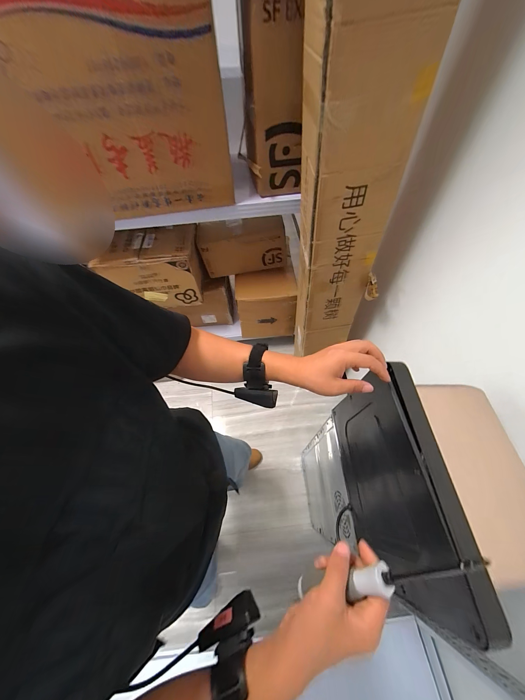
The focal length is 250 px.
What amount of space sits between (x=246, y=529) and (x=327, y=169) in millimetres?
1355

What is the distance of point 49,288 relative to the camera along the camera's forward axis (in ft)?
0.628

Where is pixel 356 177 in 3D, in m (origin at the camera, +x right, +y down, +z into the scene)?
(0.207, -0.380, 0.543)

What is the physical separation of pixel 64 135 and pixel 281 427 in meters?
1.356

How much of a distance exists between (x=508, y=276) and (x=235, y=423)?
4.077 feet

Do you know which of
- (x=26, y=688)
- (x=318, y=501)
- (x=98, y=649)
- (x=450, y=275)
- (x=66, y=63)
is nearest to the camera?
(x=26, y=688)

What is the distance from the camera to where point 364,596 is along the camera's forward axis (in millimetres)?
258

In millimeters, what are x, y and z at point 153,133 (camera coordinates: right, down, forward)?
(-280, -556, 633)

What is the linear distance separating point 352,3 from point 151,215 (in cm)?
66.9

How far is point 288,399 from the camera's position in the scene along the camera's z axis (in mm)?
1444

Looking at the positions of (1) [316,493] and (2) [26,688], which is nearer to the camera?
(2) [26,688]

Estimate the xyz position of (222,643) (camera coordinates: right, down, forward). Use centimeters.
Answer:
(-4.5, 32.4, 27.2)

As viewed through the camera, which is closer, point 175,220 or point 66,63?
point 66,63

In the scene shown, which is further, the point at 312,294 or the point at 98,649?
the point at 312,294

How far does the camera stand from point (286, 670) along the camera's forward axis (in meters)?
0.227

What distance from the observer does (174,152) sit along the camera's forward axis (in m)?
0.676

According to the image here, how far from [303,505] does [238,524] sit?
314 mm

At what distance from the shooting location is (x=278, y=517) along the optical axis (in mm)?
1142

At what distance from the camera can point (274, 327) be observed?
1391mm

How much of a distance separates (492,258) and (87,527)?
100.9 cm

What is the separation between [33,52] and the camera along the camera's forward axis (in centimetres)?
50.6

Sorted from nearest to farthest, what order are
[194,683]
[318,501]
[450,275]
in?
[194,683]
[450,275]
[318,501]

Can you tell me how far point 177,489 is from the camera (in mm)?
301
